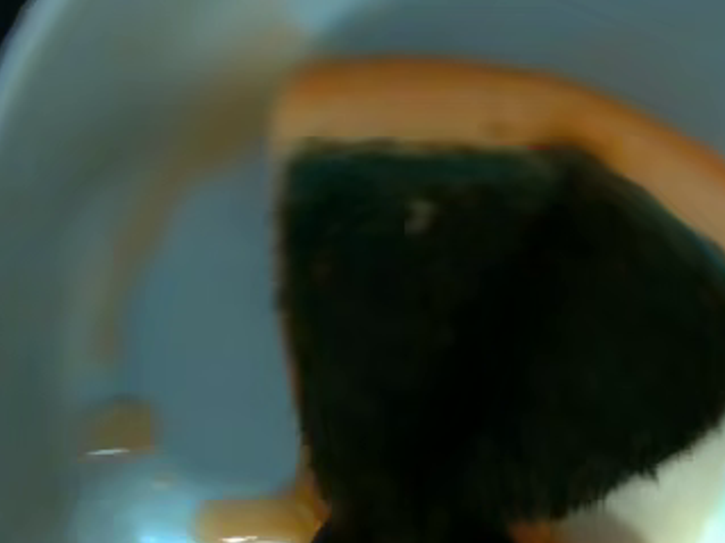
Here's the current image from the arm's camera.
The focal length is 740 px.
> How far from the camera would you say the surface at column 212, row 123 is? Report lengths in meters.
0.094 meters.
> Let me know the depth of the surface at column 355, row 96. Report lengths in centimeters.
9.2 centimeters.
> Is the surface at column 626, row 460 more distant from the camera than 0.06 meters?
Yes.
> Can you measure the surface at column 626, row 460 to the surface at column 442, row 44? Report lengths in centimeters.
6.4 centimeters.
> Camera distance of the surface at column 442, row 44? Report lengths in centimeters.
9.2 centimeters.
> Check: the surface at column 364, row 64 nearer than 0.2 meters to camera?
Yes.
